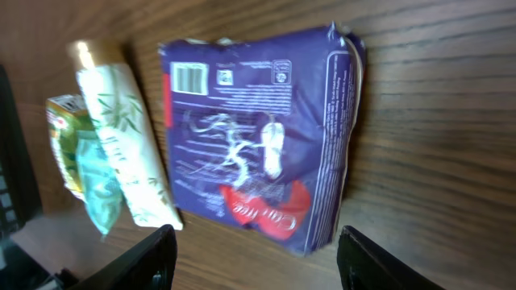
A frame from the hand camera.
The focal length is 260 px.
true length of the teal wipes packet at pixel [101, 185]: 111 mm
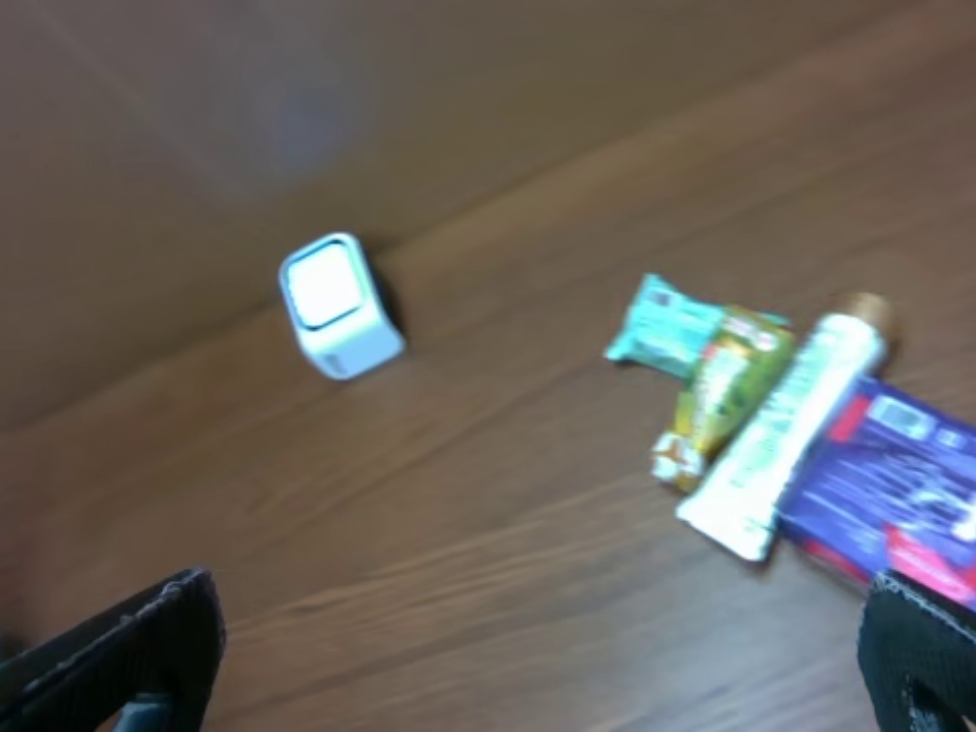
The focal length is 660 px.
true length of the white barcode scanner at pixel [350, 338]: 141 mm
